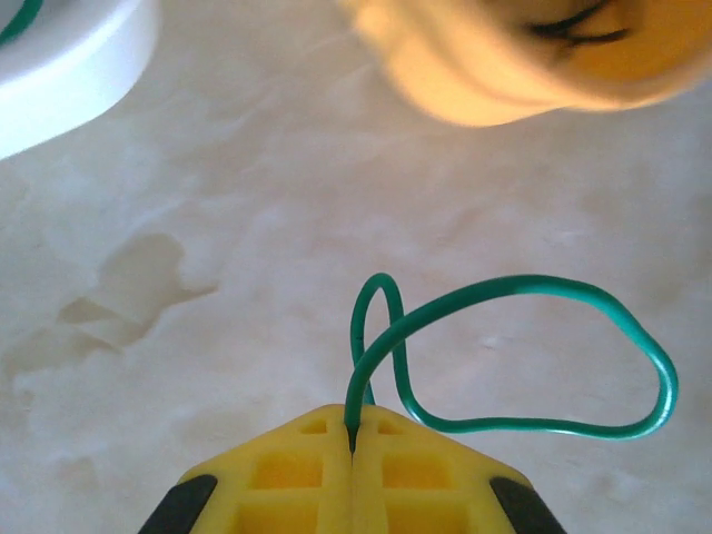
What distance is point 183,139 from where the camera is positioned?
0.446ft

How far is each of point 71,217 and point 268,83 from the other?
0.073 meters

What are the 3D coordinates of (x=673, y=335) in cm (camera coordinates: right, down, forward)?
(14.8, 2.9, 19.7)

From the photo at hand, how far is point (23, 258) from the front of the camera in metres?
0.125

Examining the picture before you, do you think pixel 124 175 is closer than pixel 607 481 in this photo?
Yes

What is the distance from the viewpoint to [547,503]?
0.181 meters

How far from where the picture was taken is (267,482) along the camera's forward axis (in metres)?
0.071

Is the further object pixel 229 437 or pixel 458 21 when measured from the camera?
pixel 229 437

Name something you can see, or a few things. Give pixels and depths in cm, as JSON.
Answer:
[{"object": "table", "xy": [223, 223], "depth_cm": 14.0}]

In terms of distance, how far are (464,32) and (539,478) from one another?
0.560 feet

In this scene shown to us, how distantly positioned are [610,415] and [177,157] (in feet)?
0.659

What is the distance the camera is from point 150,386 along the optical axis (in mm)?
136

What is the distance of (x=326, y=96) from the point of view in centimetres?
14.8

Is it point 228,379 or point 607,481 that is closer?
point 228,379

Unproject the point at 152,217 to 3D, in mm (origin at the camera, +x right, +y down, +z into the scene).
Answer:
(-60, -16, 134)

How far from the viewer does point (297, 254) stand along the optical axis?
14.8 centimetres

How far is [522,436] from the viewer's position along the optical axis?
0.579 ft

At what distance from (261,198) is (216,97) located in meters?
0.035
